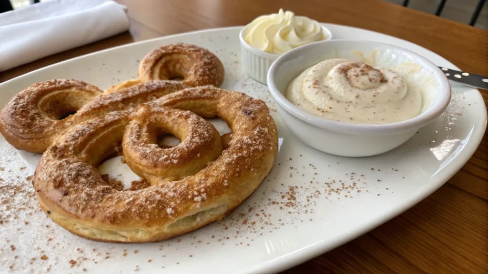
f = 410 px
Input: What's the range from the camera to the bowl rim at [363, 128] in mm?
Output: 216 mm.
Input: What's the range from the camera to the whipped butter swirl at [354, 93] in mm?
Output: 241 mm.
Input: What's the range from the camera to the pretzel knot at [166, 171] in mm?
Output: 213 mm.
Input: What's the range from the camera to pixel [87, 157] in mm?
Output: 227 mm.
